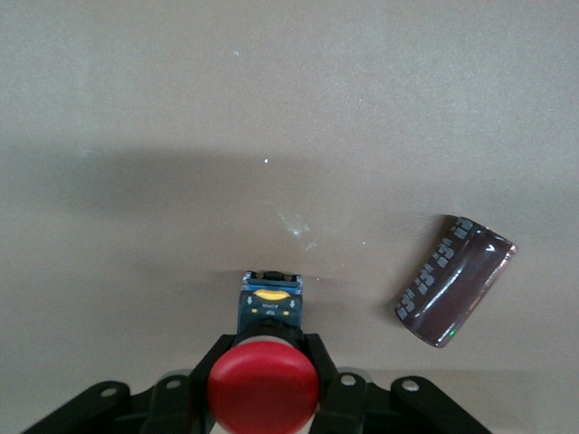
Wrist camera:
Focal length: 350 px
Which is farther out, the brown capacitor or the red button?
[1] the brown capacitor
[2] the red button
1
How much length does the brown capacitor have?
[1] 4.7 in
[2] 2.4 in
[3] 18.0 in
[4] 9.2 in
2
